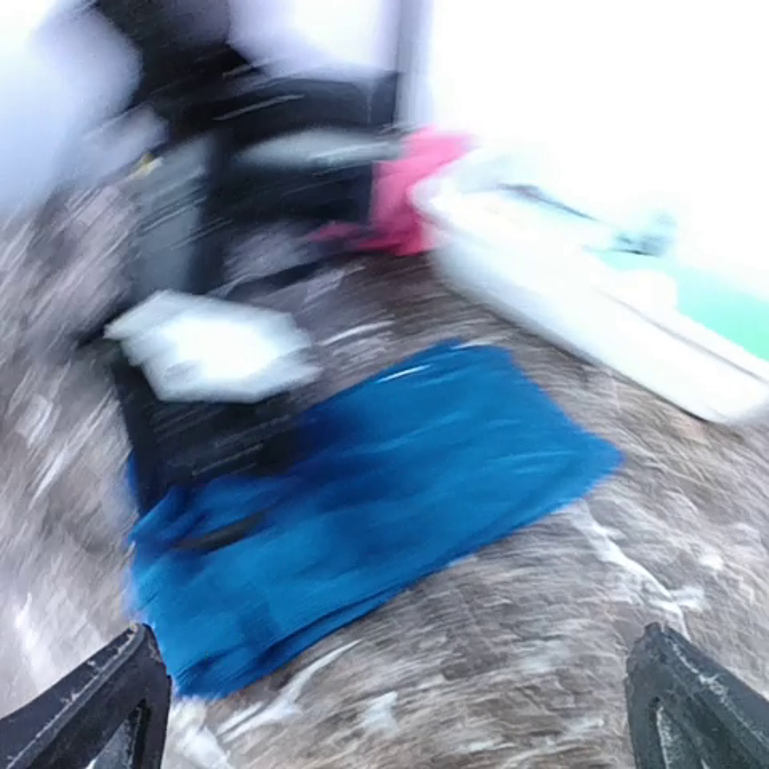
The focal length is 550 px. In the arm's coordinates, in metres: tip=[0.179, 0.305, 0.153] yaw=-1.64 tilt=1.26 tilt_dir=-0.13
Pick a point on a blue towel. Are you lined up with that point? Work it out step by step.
Blue towel: at (378, 497)
Where the gripper would land if it went straight down: (335, 760)
Gap right in the picture ≈ 0.015 m
Gap up in the picture ≈ 0.138 m
Picture right, in the arm's axes = (cos(yaw), sin(yaw)) = (cos(-1.64), sin(-1.64)) = (-0.069, -0.998)
Picture up, in the arm's axes = (-sin(yaw), cos(yaw)) = (0.998, -0.069)
Move = gap right × picture right + gap up × picture up = 0.015 × (-0.069, -0.998) + 0.138 × (0.998, -0.069) = (0.137, -0.024) m
Goal = tip + move = (0.179, 0.305) + (0.137, -0.024) = (0.316, 0.281) m
Length of the move = √(0.137² + (-0.024)²) = 0.139 m
Lined up (within 0.02 m)? 0.139 ≥ 0.02, so no
